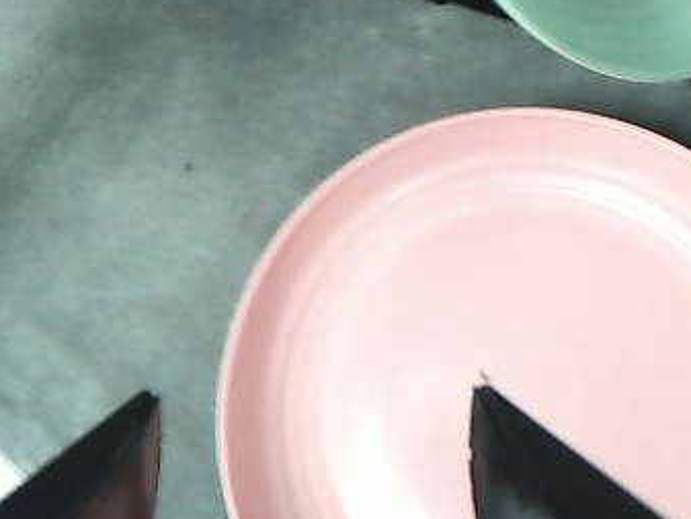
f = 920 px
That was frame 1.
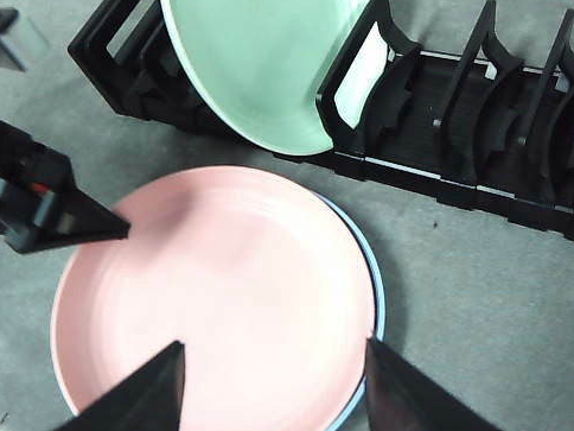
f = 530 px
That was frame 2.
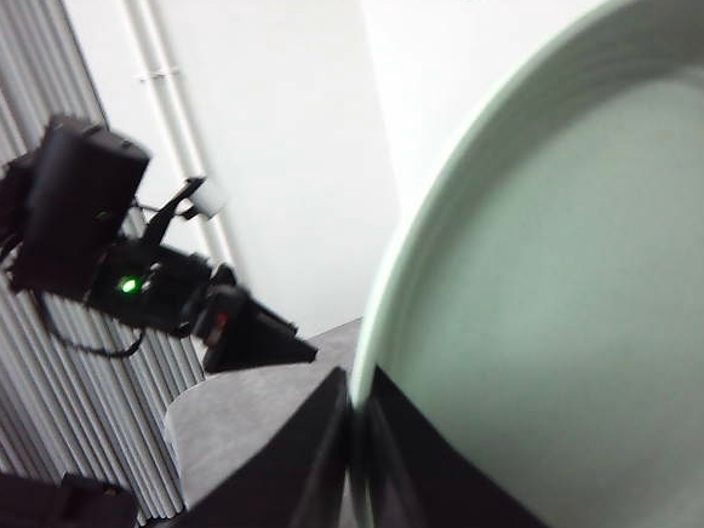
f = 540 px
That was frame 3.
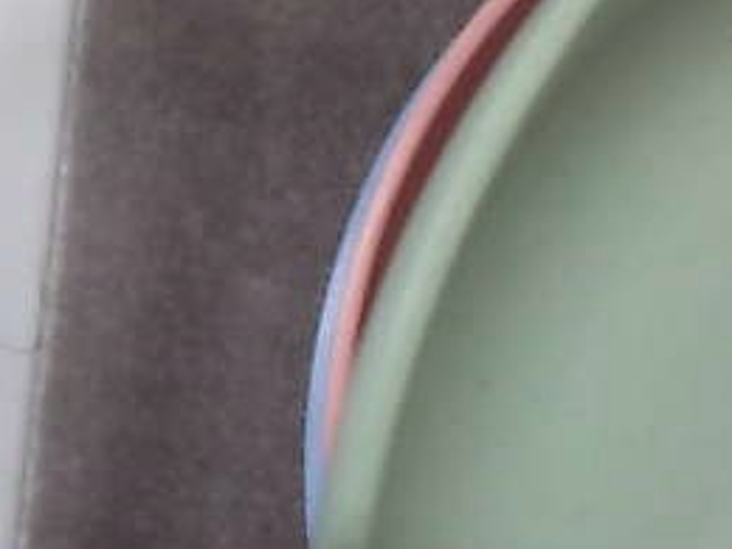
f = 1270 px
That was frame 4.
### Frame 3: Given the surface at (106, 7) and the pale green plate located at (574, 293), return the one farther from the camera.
The surface at (106, 7).

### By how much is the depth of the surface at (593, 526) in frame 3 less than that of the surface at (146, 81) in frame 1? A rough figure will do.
10 inches.

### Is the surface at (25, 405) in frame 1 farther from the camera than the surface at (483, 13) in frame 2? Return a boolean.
True

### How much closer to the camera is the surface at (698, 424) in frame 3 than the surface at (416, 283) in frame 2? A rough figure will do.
6 inches.

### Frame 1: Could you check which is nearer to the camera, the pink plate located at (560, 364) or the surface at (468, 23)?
The pink plate located at (560, 364).

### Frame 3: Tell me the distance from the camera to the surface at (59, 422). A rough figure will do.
52 inches.

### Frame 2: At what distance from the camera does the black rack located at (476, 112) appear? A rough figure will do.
15 inches.

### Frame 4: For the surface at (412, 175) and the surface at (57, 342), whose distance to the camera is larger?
The surface at (57, 342).

